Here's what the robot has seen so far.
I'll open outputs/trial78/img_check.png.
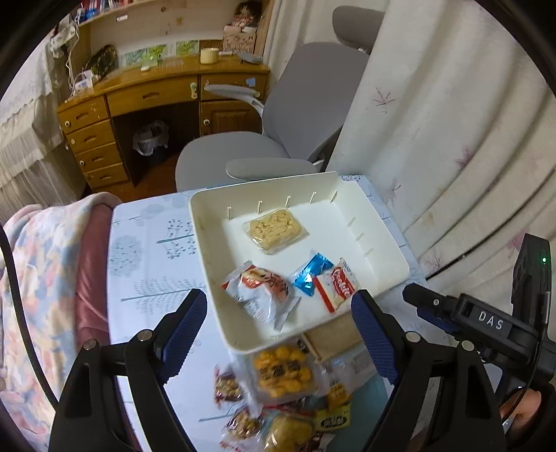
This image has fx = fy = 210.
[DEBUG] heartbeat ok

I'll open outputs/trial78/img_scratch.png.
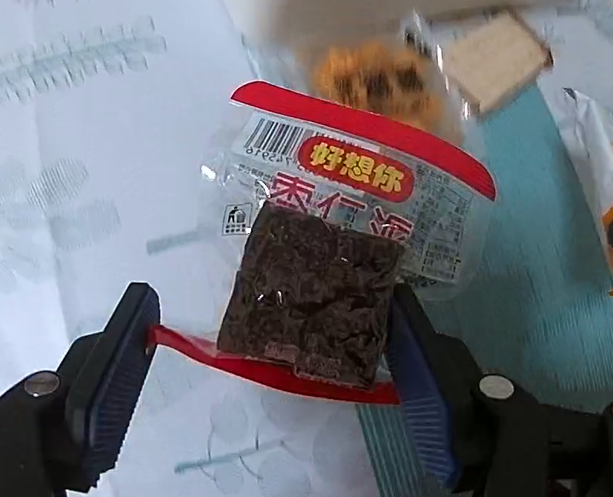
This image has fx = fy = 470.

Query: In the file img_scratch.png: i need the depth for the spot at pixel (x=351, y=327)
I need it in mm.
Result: 108
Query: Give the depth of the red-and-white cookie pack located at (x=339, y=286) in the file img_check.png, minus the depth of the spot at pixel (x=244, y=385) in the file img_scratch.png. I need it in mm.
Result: 108
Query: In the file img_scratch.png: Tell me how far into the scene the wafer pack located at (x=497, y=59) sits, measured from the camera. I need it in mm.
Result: 301
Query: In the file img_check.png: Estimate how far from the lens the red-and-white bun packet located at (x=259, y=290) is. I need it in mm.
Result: 280
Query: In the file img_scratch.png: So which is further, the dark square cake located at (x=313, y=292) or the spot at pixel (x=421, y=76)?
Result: spot at pixel (x=421, y=76)
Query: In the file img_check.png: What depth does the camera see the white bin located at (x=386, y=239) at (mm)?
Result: 351
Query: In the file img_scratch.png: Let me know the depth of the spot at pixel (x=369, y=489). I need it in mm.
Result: 242
